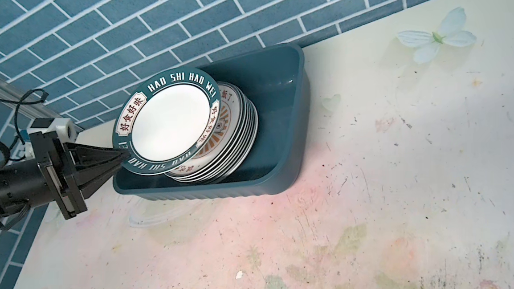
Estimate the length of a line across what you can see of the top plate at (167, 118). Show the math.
Real size ≈ 18.0 cm
Opposite edges: (128, 169), (205, 73)
Size in the image = sqrt((205 - 128)^2 + (169 - 73)^2) = 123 px
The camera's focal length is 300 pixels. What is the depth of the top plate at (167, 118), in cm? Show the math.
Depth = focal length * real size / size in the image = 300 * 18.0 / 123 = 43.9 cm
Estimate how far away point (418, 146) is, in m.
0.407
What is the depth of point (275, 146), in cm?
50.5
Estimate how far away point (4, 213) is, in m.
0.350
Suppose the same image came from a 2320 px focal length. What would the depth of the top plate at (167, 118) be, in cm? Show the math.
Depth = focal length * real size / size in the image = 2320 * 18.0 / 123 = 339.5 cm
